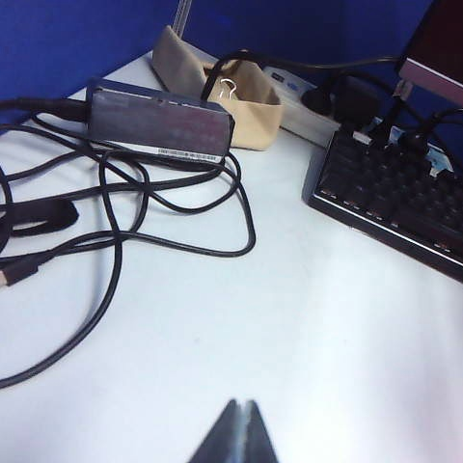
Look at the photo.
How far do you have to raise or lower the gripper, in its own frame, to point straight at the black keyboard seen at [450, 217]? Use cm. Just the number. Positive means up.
-11.9
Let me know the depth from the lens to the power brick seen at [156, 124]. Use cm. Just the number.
33.9
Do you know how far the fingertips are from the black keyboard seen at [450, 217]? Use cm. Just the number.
38.6
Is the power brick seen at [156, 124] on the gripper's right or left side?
left
